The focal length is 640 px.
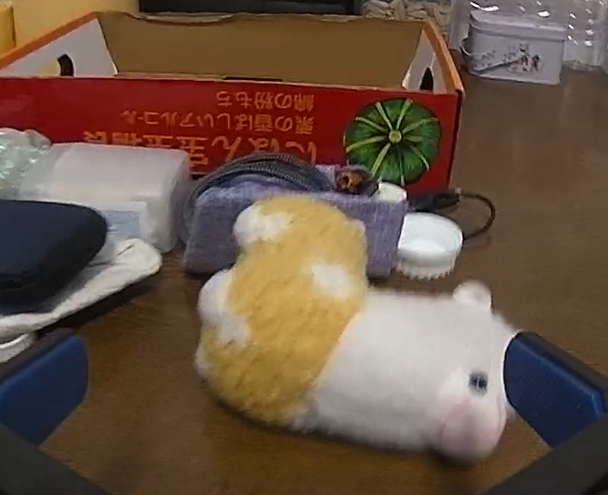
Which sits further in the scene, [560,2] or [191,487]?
[560,2]

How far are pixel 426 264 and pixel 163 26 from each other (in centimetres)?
39.3

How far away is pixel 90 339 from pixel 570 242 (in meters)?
0.271

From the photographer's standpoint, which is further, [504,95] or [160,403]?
[504,95]

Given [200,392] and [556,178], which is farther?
[556,178]

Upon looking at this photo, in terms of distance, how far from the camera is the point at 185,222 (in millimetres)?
341

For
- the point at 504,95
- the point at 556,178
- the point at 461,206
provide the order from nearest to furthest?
1. the point at 461,206
2. the point at 556,178
3. the point at 504,95

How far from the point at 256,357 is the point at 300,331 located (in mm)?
17

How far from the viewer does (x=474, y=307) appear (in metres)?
0.227

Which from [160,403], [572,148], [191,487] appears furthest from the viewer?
[572,148]

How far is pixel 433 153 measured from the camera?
385 millimetres

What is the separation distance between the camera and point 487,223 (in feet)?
1.217

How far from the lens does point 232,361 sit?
0.699 ft

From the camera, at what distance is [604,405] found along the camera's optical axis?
93 mm

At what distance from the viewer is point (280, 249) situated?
0.773 feet

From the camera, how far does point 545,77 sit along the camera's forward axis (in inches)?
25.63

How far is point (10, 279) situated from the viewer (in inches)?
9.53

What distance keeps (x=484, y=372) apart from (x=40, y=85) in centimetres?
32.6

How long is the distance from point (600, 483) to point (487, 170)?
0.400 metres

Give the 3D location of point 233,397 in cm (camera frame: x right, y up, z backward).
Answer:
(-2.5, -5.3, -22.1)

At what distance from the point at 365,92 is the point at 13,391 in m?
0.305

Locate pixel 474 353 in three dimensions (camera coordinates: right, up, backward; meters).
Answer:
(0.057, -0.036, -0.210)

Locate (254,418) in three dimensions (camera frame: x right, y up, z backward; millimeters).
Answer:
(-18, -62, -226)
